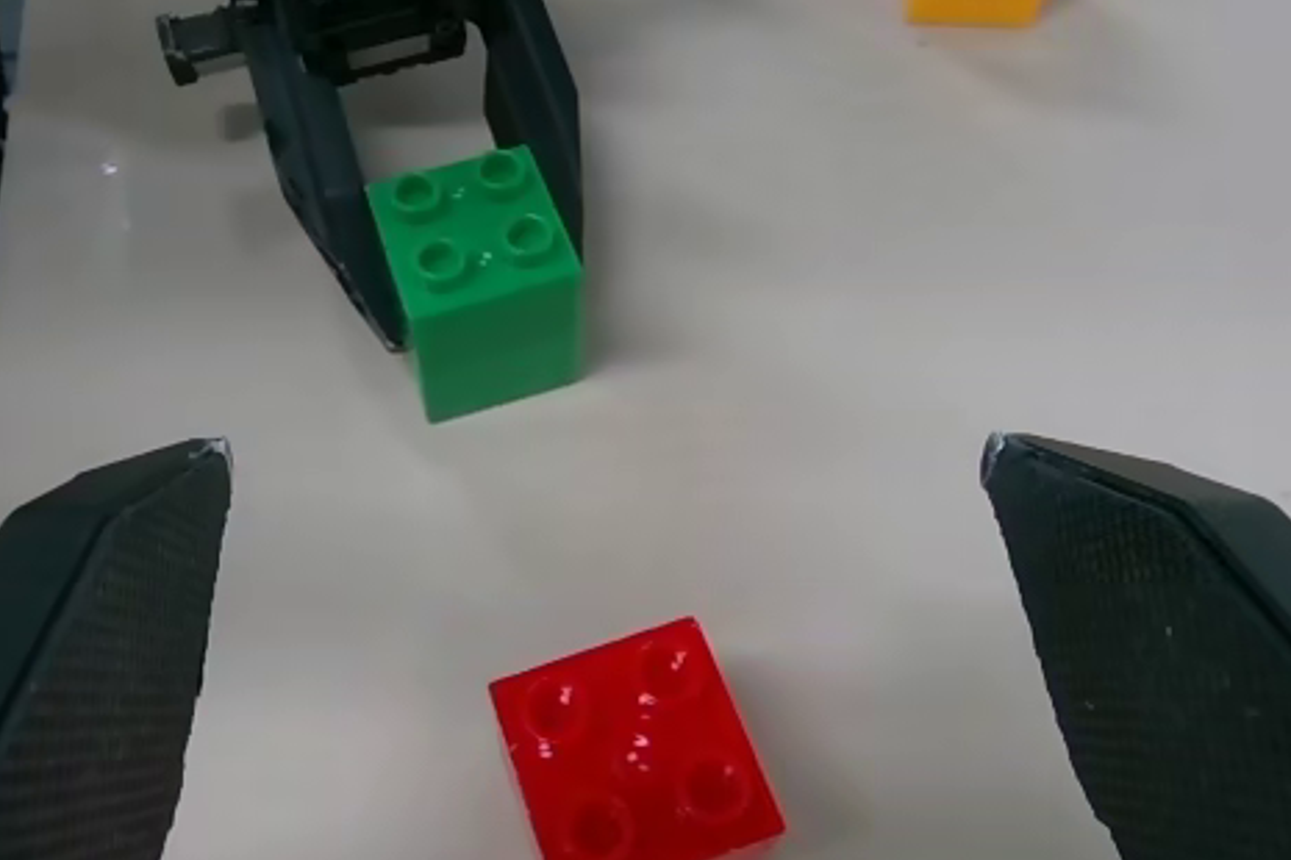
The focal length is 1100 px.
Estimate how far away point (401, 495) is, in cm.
19.2
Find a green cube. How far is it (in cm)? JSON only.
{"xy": [484, 264], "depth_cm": 17.9}
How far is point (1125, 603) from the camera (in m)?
0.080
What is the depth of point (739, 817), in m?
0.136
